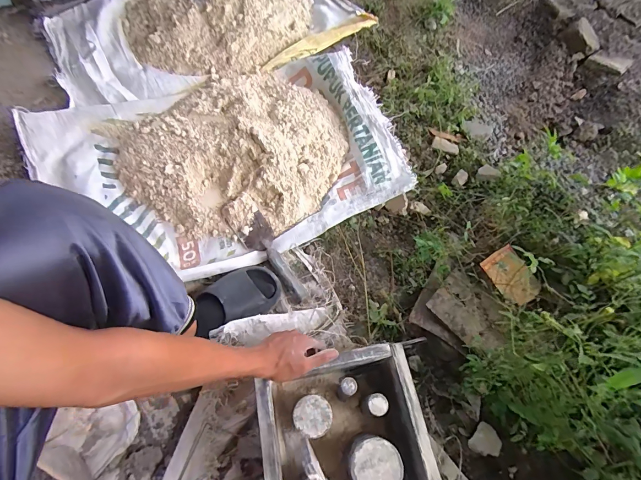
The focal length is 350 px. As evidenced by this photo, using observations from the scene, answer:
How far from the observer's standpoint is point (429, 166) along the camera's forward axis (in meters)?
0.89

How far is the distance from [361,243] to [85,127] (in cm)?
69.6

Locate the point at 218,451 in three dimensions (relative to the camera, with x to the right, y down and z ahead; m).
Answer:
(-0.177, 0.369, 0.615)

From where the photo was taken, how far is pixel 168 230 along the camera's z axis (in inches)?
30.84

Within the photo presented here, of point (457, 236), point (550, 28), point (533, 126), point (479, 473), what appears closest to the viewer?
point (479, 473)

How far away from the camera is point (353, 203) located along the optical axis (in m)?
0.80

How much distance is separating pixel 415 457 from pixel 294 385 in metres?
0.22

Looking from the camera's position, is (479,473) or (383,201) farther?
(383,201)

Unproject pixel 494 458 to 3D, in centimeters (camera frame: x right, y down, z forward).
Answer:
(30.6, 38.5, 62.2)

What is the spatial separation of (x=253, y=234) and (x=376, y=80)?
1.926 feet

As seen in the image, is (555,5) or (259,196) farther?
(555,5)

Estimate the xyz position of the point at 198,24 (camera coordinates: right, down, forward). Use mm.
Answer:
(-334, -590, 967)

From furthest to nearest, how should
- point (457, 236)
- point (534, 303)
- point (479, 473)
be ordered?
point (457, 236), point (534, 303), point (479, 473)

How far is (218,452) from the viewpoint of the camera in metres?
0.61

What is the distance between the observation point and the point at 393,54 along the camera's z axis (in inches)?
41.36

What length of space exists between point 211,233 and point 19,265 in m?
0.52

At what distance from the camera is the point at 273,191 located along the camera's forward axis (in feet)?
2.60

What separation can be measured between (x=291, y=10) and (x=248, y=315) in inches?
35.94

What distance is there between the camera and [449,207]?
83.9 centimetres

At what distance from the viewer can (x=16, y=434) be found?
314 mm

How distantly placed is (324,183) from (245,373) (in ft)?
1.62

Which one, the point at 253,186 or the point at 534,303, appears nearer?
the point at 534,303

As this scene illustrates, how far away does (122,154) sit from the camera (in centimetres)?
81.1
